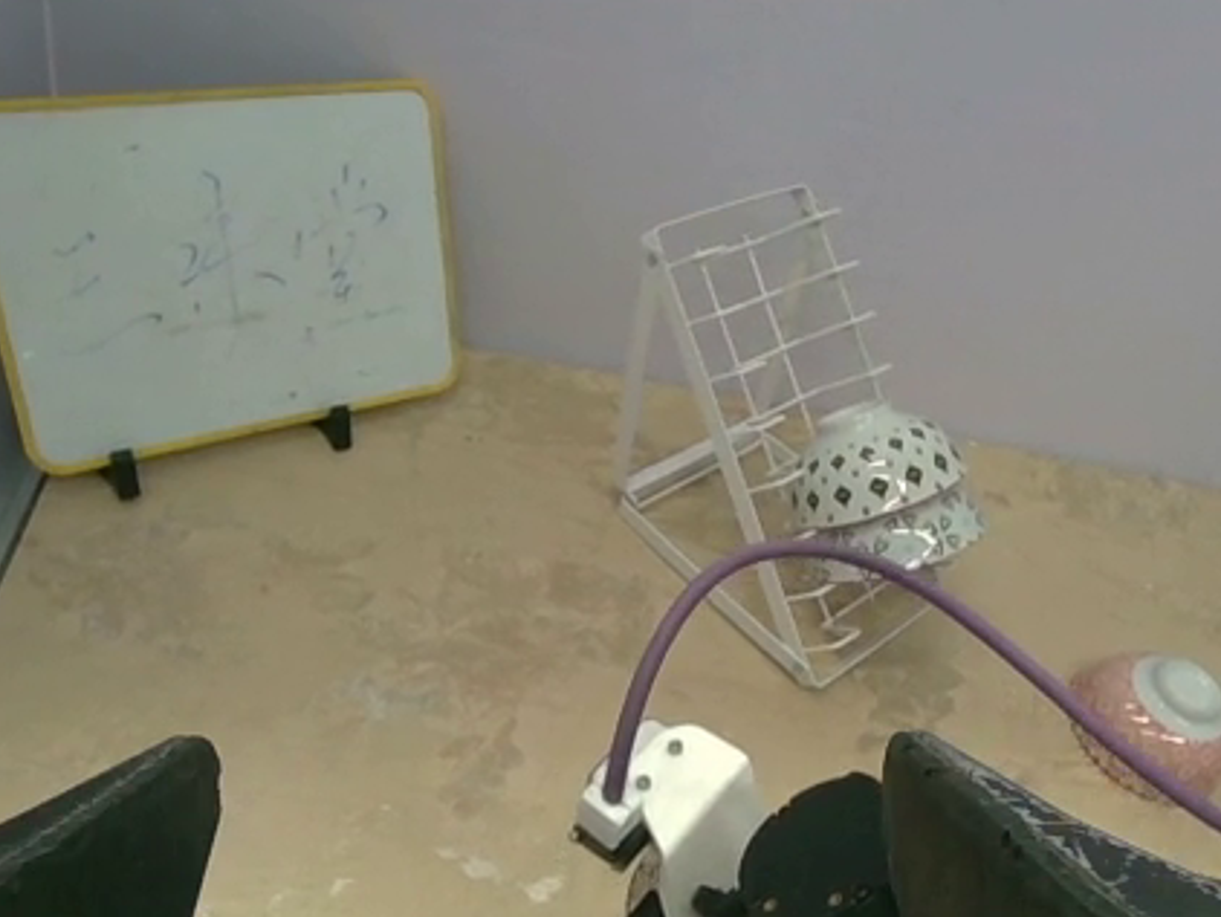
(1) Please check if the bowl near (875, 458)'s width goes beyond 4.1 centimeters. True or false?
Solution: True.
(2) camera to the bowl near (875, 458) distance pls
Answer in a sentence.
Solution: The camera sees the bowl near (875, 458) at a depth of 68 centimeters.
